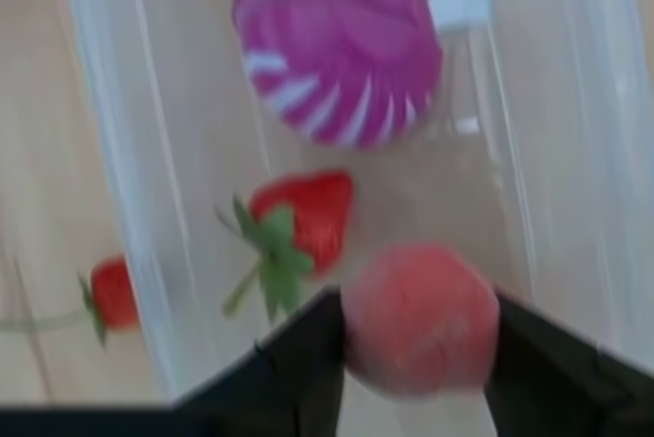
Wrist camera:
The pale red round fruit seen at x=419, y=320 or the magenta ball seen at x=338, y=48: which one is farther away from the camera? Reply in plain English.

Farther: the magenta ball

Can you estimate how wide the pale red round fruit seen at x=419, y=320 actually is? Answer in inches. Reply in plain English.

1.1 inches wide.

